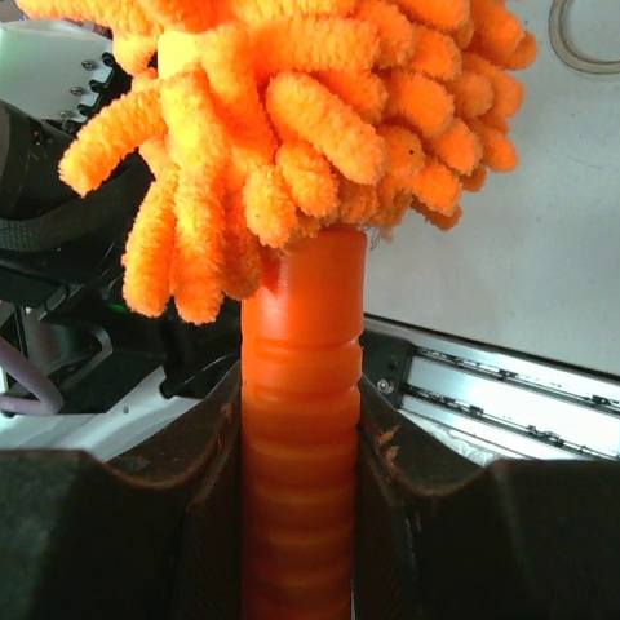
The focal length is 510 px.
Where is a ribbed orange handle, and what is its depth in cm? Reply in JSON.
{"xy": [304, 317], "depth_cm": 9.7}
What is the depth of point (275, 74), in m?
0.08
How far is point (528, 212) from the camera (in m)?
0.34
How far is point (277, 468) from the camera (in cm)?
9.8
